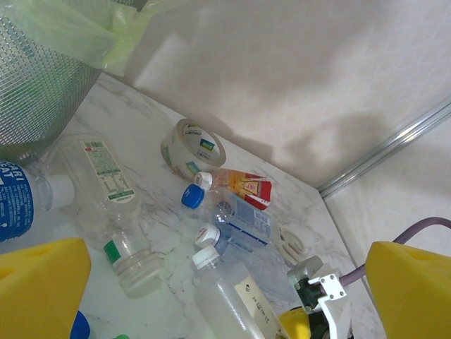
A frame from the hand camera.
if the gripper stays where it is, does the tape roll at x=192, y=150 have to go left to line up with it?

No.

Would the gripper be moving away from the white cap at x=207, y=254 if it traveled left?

No.

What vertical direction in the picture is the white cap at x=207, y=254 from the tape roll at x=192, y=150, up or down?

down

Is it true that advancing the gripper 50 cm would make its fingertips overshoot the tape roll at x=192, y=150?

Yes.

